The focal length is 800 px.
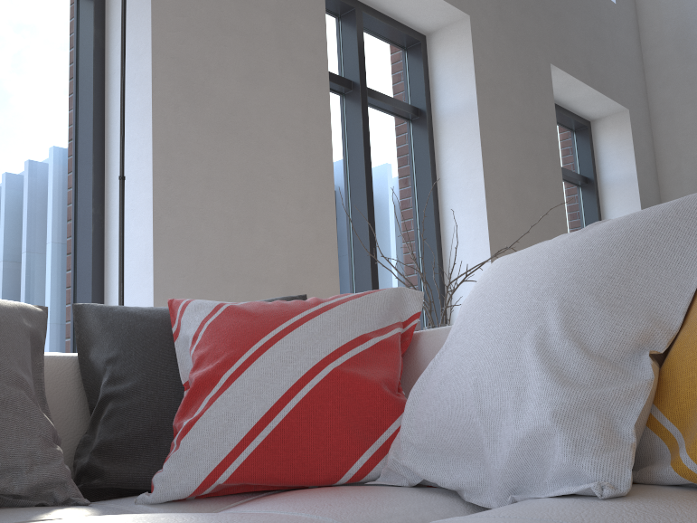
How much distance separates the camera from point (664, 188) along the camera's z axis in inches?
269

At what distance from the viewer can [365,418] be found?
1.35 metres

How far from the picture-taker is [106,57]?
337cm

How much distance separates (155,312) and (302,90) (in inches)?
87.9

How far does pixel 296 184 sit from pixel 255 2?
832 millimetres

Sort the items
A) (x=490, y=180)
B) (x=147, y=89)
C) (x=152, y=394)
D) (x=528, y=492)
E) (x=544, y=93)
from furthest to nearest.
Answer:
1. (x=544, y=93)
2. (x=490, y=180)
3. (x=147, y=89)
4. (x=152, y=394)
5. (x=528, y=492)

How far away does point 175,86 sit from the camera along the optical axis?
3185 mm

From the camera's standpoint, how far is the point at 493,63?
201 inches

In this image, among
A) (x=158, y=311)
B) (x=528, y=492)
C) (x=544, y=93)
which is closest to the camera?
(x=528, y=492)

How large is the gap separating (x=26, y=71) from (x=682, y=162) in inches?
213

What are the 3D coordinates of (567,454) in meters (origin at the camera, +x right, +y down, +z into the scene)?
(0.26, 0.23, 0.93)

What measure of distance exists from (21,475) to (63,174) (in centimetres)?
223

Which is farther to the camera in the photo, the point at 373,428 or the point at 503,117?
the point at 503,117

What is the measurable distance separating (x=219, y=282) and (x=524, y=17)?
3.42 metres

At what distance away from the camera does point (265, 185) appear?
345 centimetres

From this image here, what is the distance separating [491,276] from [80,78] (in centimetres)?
264

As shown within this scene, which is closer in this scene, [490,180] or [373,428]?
[373,428]

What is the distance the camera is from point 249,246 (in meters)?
3.32

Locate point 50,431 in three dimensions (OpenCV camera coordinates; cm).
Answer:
(-50, 28, 133)

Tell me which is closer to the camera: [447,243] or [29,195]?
[29,195]

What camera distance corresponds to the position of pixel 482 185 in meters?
4.78

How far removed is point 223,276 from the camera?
10.5 feet

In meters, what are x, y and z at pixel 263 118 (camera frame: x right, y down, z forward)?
(-0.37, -0.62, 3.51)
